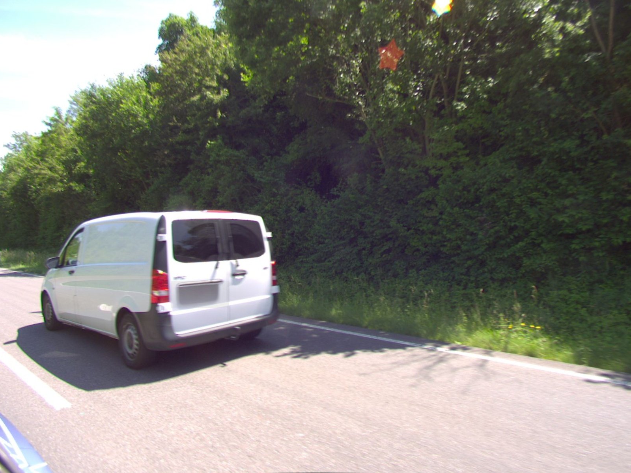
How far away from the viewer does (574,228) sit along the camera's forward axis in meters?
8.01

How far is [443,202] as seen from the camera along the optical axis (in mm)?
9945

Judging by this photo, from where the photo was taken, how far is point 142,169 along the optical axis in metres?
21.3

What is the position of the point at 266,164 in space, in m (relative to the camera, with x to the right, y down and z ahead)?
(-2.28, -3.27, 18.46)

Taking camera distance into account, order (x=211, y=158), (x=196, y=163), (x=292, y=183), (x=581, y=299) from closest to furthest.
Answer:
1. (x=581, y=299)
2. (x=292, y=183)
3. (x=211, y=158)
4. (x=196, y=163)

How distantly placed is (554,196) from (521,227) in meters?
0.92

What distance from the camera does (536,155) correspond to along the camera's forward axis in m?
9.72

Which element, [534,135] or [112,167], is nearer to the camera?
[534,135]

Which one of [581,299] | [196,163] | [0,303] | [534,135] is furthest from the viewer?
[196,163]

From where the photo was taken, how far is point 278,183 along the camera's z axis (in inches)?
605

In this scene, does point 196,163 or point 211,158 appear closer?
point 211,158

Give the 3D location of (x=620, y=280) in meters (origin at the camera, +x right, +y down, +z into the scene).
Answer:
(6.06, 0.85, 7.76)

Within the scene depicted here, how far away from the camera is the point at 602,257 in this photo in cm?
802

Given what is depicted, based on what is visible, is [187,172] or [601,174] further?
[187,172]

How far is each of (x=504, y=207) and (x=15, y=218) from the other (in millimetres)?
49416

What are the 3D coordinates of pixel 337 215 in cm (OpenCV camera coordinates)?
(66, -60, 1181)

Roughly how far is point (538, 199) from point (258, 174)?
9888mm

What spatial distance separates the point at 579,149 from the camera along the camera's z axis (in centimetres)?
831

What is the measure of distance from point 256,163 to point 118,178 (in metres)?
10.2

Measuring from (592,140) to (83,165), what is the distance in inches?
1093

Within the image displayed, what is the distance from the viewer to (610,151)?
906 centimetres

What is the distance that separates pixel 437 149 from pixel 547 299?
4.24m

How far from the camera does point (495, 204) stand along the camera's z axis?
9.29 meters
